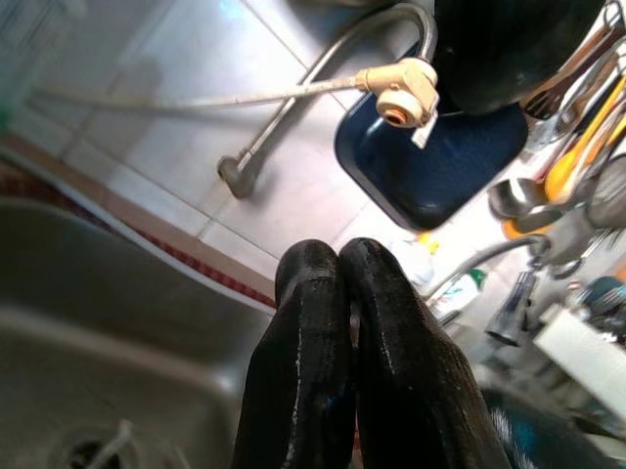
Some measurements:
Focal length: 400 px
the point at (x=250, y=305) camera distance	20.9 inches
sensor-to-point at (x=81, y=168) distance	18.2 inches
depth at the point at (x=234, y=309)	20.6 inches
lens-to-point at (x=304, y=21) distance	18.8 inches
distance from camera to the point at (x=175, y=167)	19.8 inches
